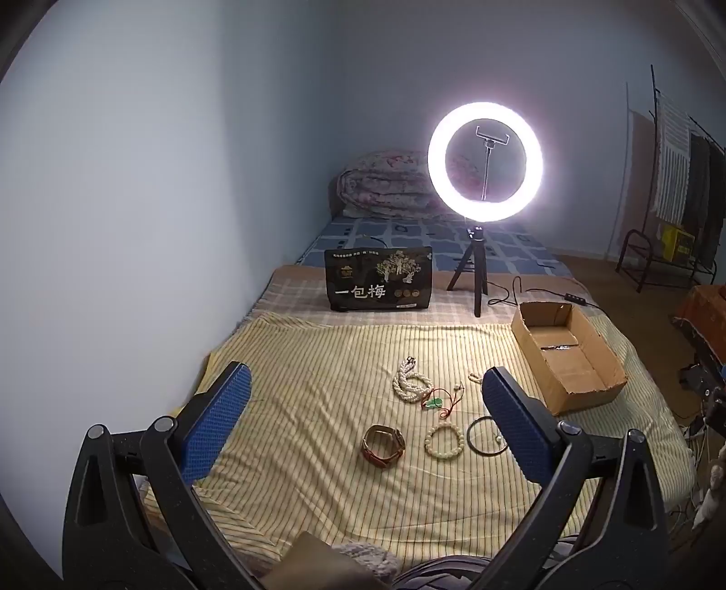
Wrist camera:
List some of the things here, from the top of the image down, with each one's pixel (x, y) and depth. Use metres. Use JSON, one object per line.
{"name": "ring light", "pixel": [480, 211], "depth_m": 0.553}
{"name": "black package bag", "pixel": [366, 278], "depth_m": 0.617}
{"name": "cardboard box", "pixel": [574, 368], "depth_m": 0.427}
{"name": "pearl necklace", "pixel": [409, 393], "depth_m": 0.435}
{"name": "brown leather bracelet", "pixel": [397, 437], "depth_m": 0.346}

